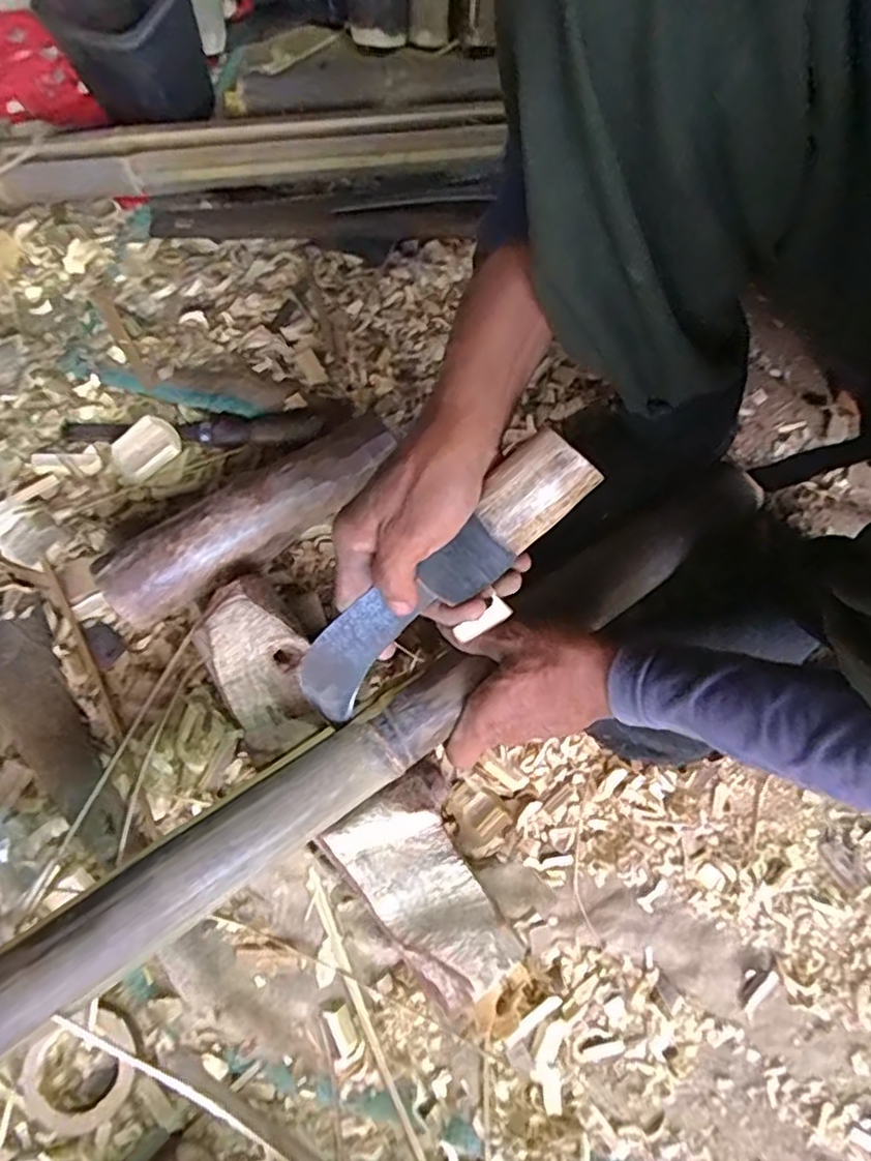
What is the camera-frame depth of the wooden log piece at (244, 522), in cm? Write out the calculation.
Edge pixels: (106, 601), (396, 440)
Real span across the view ~ 26.8 cm
Span in the image = sqrt((396 - 106)**2 + (601 - 440)**2) = 332 px
Focal length ~ 670 px
Distance from the camera = focal length * real span / span in the image = 670 * 26.8 / 332 = 54.1 cm
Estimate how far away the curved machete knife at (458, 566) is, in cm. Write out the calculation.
Edge pixels: (308, 701), (577, 450)
Real span across the view ~ 21.7 cm
Span in the image = sqrt((577 - 308)**2 + (701 - 450)**2) = 368 px
Distance from the camera = focal length * real span / span in the image = 670 * 21.7 / 368 = 39.5 cm
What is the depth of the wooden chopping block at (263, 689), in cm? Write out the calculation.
Edge pixels: (211, 597), (491, 990)
Real span across the view ~ 34.7 cm
Span in the image = sqrt((491 - 211)**2 + (990 - 597)**2) = 483 px
Distance from the camera = focal length * real span / span in the image = 670 * 34.7 / 483 = 48.1 cm
